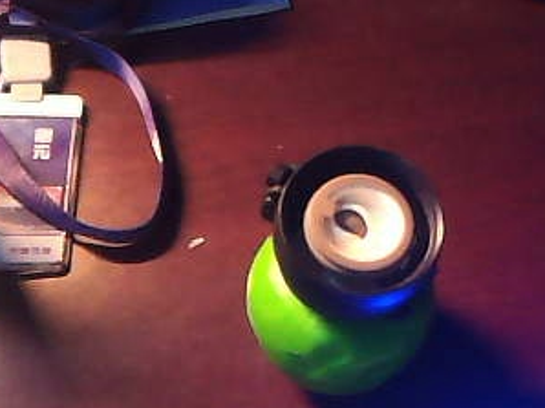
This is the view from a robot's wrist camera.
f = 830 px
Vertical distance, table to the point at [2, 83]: 0.0 cm
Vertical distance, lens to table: 37.3 cm
